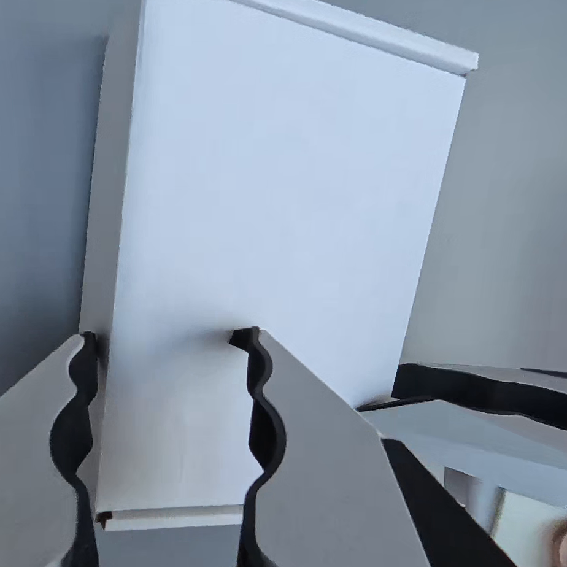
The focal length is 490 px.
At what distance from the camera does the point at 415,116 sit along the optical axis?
0.18 metres

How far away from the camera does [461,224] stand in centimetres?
26.6

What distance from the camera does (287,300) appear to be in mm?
160

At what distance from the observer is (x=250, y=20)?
0.15m

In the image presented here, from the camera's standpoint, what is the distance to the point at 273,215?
6.07 inches

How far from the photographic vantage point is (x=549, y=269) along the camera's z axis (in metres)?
0.30

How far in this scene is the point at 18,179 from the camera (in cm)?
16.3

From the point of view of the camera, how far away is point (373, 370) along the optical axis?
181 mm
